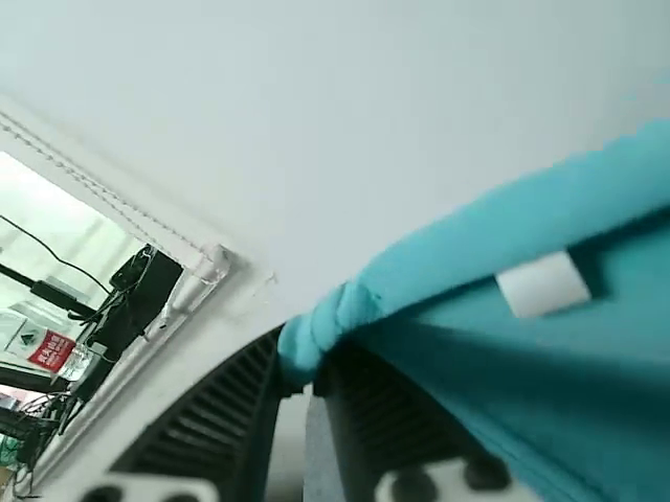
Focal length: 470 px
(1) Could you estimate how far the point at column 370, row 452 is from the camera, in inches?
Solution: Somewhere near 3.4 in.
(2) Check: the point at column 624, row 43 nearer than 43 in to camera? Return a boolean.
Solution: True
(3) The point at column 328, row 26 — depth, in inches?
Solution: Roughly 19.2 in from the viewpoint.
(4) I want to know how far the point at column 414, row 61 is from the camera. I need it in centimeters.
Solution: 50.0 cm or so.
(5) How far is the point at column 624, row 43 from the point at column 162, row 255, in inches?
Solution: Estimated: 27.0 in.
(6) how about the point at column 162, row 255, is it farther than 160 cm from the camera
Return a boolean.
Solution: False
